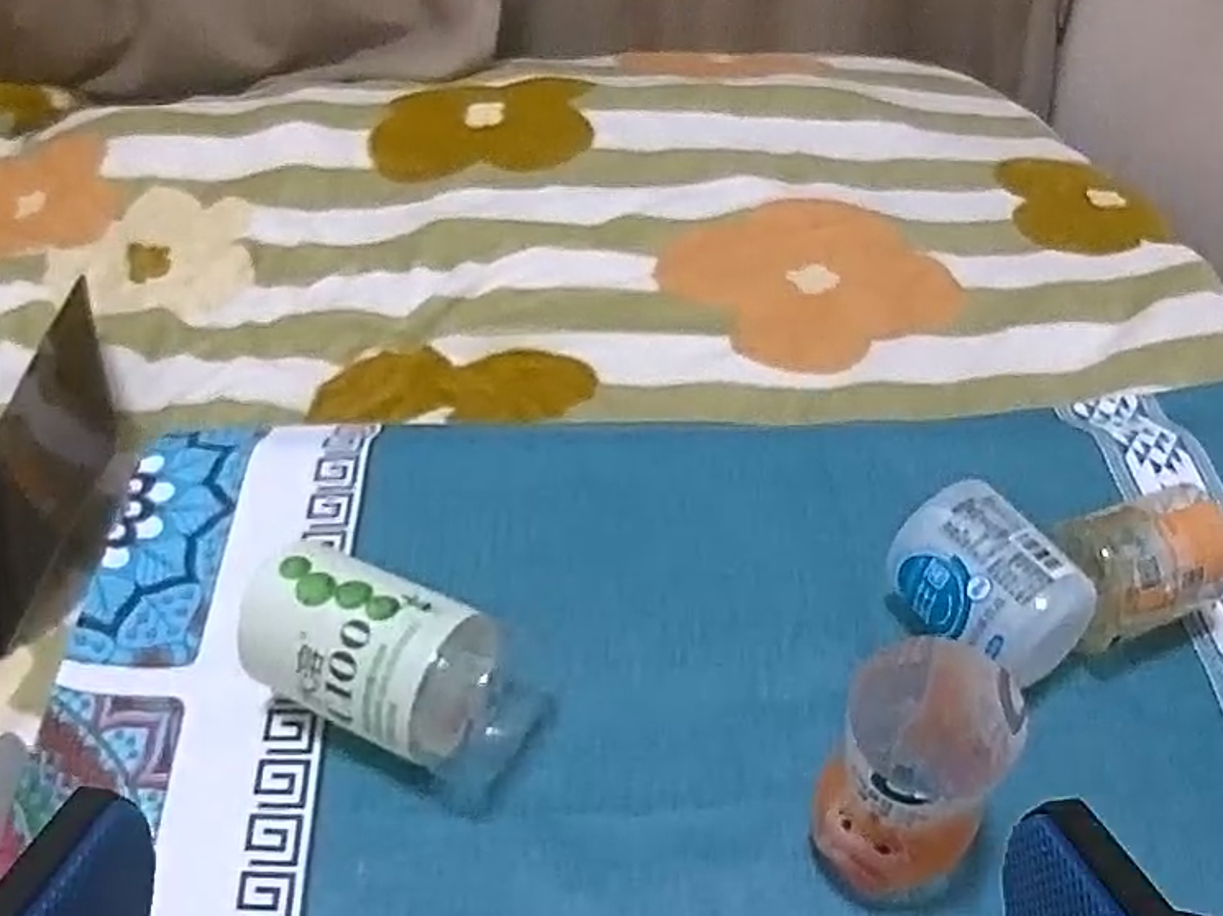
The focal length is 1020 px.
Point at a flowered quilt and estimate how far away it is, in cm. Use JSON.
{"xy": [429, 214], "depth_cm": 101.5}
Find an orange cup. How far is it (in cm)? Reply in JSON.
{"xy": [913, 775], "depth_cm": 27.8}
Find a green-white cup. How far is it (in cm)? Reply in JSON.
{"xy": [383, 668], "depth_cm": 34.7}
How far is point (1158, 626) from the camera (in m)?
0.39
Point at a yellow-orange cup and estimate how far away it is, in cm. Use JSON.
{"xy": [1151, 558], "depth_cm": 37.7}
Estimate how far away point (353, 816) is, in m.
0.37
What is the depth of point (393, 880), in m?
0.35
